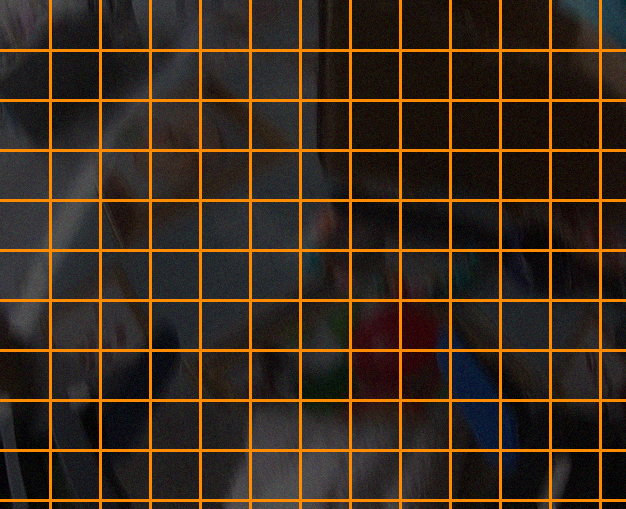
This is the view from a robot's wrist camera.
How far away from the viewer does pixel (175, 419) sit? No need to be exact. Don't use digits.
fifty-five centimetres
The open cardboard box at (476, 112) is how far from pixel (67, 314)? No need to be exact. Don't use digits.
twenty-six centimetres
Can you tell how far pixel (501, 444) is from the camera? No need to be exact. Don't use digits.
six centimetres
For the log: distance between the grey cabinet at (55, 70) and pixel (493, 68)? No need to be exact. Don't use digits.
one hundred fifty-three centimetres
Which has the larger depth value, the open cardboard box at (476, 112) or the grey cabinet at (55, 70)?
the grey cabinet
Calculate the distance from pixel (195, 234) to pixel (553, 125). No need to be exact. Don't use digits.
twenty-two centimetres
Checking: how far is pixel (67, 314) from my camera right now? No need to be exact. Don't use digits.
fifteen centimetres
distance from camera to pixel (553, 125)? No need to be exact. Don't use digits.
thirteen centimetres
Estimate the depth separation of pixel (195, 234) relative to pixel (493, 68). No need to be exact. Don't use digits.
six centimetres
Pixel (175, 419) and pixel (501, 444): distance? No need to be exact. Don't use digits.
sixty-six centimetres
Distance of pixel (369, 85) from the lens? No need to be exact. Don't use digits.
fourteen centimetres
